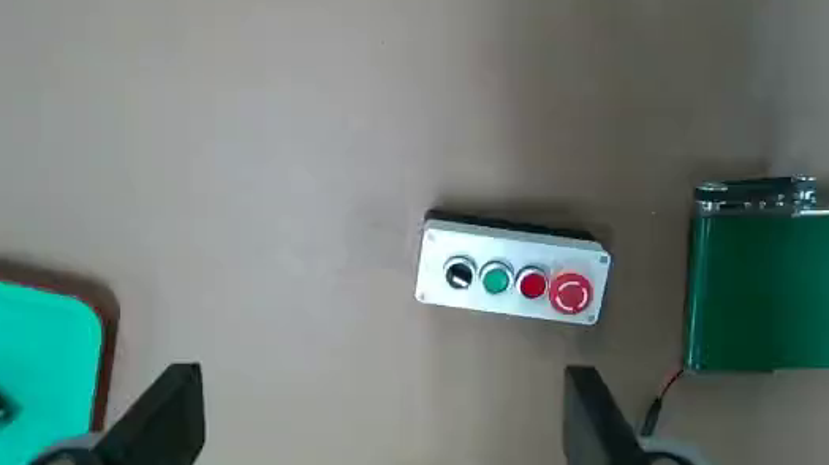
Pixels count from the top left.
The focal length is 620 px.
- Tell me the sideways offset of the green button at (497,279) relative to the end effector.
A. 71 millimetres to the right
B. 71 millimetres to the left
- A
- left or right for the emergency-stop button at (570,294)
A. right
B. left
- A
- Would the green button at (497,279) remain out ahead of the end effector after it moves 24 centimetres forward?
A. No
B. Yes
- B
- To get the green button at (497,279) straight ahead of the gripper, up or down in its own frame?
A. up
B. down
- B
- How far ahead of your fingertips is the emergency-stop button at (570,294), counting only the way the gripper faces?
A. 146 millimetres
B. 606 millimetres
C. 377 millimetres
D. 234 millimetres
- C
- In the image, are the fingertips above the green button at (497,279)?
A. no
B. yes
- A
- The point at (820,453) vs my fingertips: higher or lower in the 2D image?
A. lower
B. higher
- A
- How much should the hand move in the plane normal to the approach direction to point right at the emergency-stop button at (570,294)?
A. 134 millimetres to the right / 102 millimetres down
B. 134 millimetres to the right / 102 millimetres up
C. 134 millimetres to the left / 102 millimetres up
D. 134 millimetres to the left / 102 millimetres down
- A
